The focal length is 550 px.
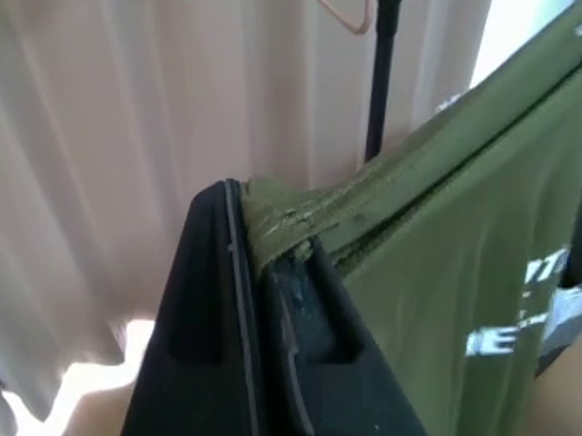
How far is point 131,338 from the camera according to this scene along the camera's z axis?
113.0 centimetres

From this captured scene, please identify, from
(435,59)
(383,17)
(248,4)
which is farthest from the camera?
(435,59)

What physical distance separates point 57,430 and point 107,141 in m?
0.618

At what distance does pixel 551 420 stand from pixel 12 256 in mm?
1022

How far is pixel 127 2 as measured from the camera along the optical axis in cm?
73.9

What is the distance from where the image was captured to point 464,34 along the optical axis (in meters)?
1.403

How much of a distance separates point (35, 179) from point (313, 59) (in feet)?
1.889

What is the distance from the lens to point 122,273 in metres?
1.015

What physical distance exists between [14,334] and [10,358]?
1.89 inches

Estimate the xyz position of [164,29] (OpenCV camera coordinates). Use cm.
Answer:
(-19.3, -29.0, 80.6)

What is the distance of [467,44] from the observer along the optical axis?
1429mm

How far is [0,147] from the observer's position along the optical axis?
0.703 m

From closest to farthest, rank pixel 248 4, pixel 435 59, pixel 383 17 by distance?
pixel 383 17 < pixel 248 4 < pixel 435 59

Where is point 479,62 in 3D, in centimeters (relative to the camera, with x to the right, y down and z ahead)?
(48.3, -41.0, 151.9)

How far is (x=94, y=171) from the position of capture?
2.767 ft

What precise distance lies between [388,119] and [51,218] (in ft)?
2.835

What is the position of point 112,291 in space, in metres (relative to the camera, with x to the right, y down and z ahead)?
(-0.346, 0.141, 1.014)

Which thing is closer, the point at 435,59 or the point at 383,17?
the point at 383,17

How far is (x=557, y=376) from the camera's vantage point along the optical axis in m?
1.165

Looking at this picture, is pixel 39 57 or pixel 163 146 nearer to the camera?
pixel 39 57

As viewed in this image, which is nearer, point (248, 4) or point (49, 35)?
point (49, 35)

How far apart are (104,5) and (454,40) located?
94.4cm

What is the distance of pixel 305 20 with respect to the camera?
999 mm
